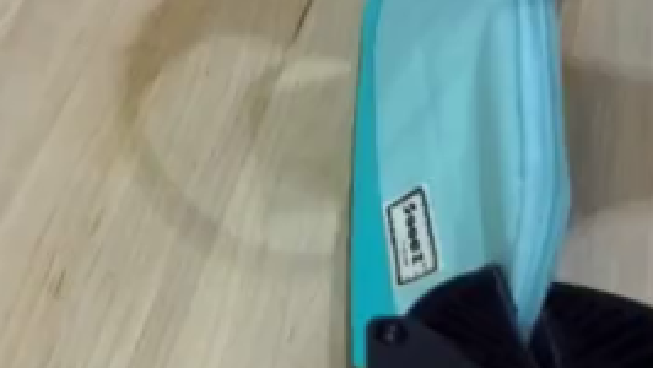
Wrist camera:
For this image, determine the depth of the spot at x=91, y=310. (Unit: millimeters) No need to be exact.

The spot at x=91, y=310 has a depth from the camera of 281 mm.

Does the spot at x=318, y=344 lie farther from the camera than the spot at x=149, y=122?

No

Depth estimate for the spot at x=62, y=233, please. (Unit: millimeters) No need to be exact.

From the lens, the spot at x=62, y=233 is about 299 mm away.

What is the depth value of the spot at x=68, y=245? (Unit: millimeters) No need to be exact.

From the look of it, the spot at x=68, y=245 is 296 mm from the camera.

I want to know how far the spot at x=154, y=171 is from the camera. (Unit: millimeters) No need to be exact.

From where the picture was taken, the spot at x=154, y=171 is about 315 mm away.

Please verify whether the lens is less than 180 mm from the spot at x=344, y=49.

No

